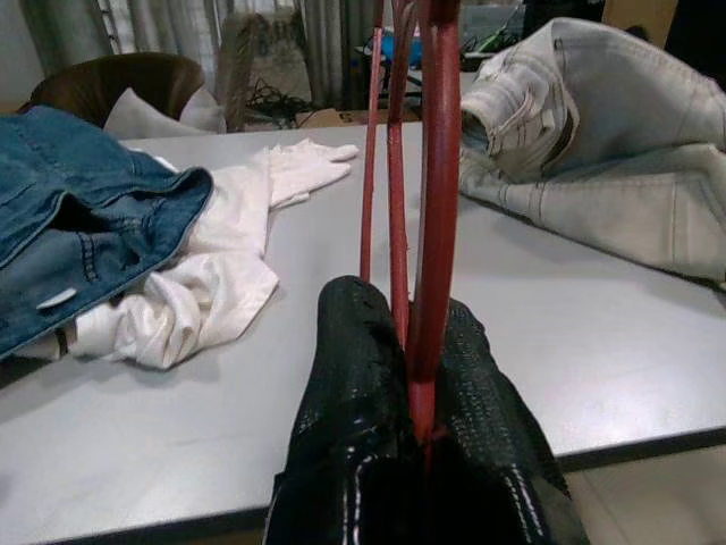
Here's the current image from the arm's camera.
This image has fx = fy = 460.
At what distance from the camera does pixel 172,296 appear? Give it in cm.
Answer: The distance from the camera to pixel 172,296 is 29 cm.
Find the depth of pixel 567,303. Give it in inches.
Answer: In camera coordinates, pixel 567,303 has a depth of 13 in.
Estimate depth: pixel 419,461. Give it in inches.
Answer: Pixel 419,461 has a depth from the camera of 2 in.
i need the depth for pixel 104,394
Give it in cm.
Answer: From where the picture was taken, pixel 104,394 is about 26 cm away.
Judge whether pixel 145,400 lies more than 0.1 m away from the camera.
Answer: yes
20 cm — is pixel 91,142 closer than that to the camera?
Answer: no
